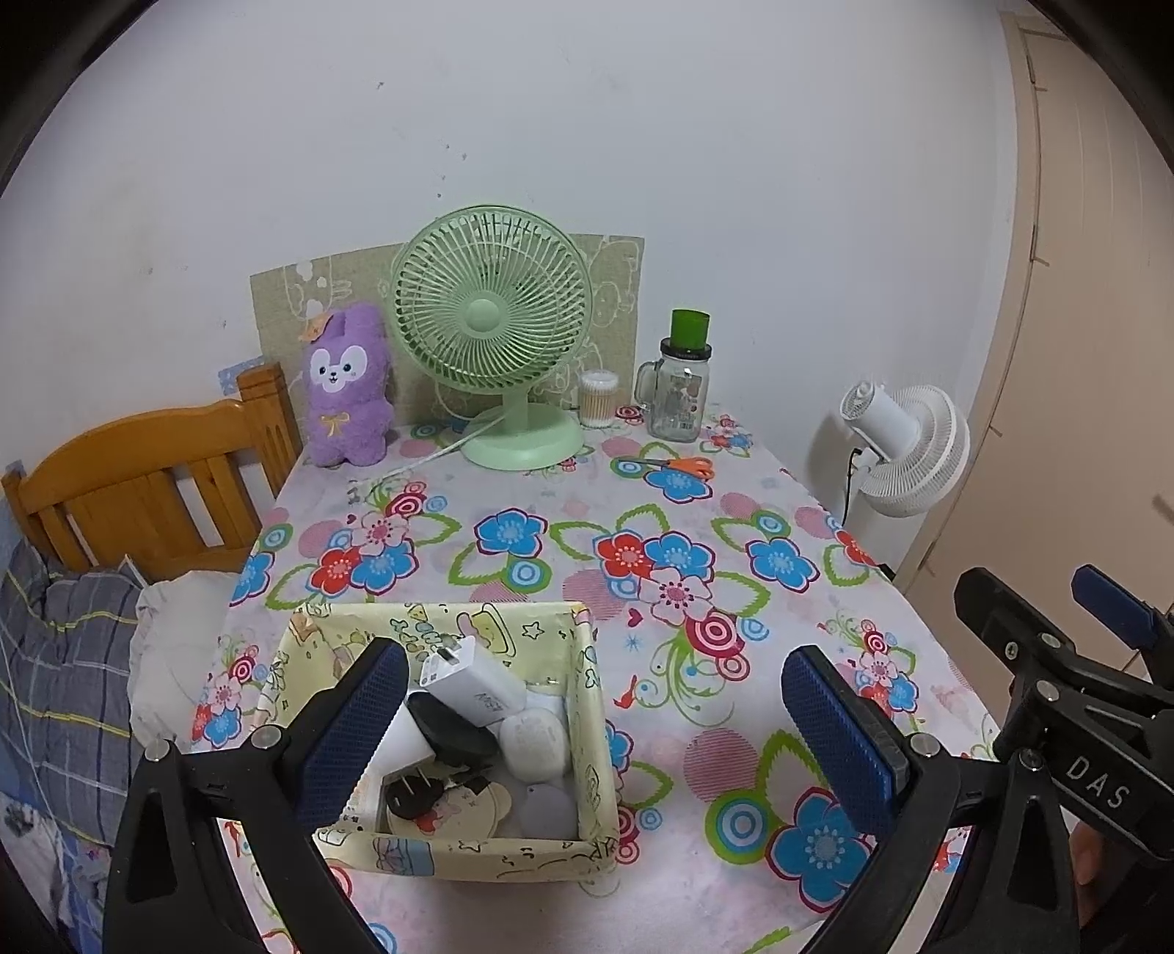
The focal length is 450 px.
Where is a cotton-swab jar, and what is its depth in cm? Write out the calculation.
Pixel: (599, 398)
Edge pixels: (598, 370), (598, 428)
Size in the image = 428 - 370 = 58 px
Physical size ≈ 8.9 cm
Distance from the camera = focal length * physical size / size in the image = 450 * 8.9 / 58 = 69.1 cm
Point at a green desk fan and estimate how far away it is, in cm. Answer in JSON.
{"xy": [500, 346], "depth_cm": 43.6}
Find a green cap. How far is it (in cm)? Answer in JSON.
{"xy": [690, 329], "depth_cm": 55.9}
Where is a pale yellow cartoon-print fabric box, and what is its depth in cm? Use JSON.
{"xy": [588, 742], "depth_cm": 20.8}
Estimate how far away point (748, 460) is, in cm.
62.0
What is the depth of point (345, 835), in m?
0.143
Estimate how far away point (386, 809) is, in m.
0.220
